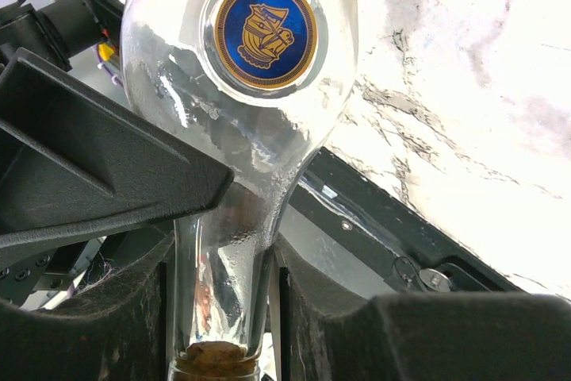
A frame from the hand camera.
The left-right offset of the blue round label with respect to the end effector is 0.5 inches to the right.
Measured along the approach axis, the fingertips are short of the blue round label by 0.5 inches.
